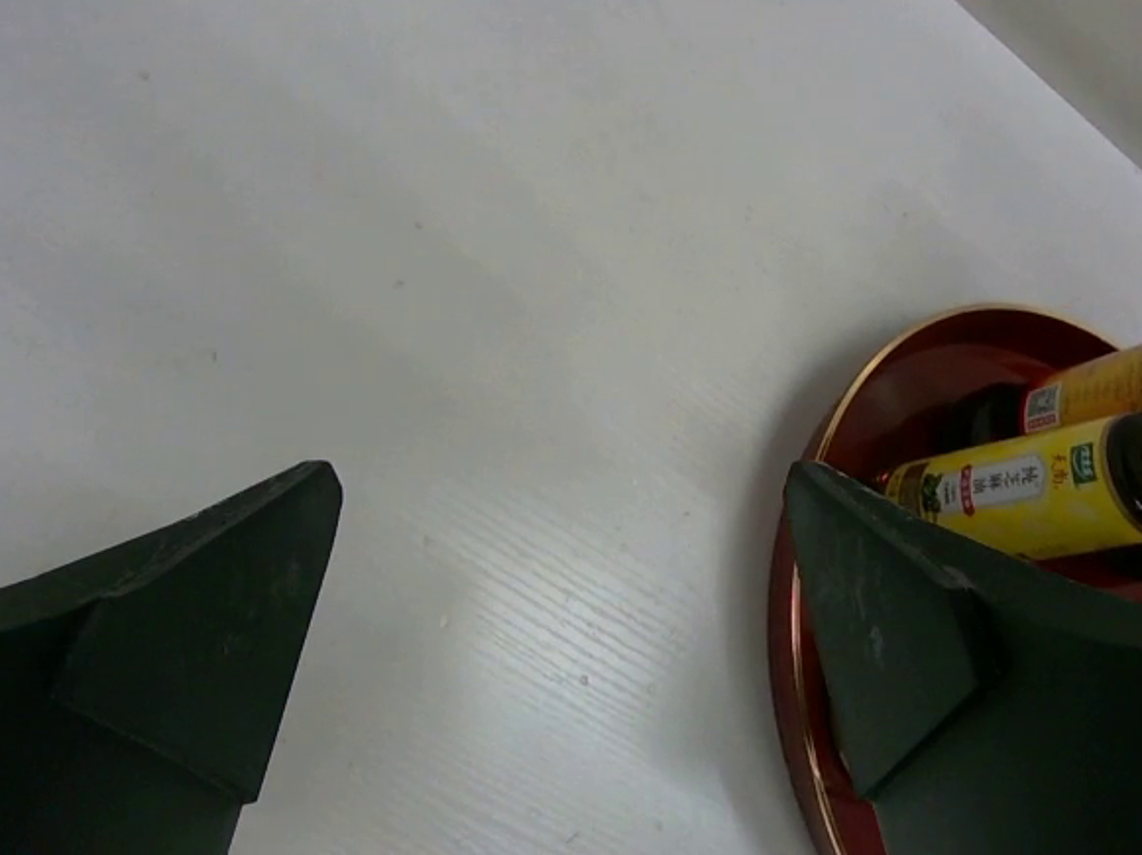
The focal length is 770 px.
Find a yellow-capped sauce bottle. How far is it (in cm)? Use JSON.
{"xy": [1119, 480], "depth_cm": 21.1}
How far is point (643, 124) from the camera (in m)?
0.324
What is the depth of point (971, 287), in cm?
37.6
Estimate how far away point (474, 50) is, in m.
0.302
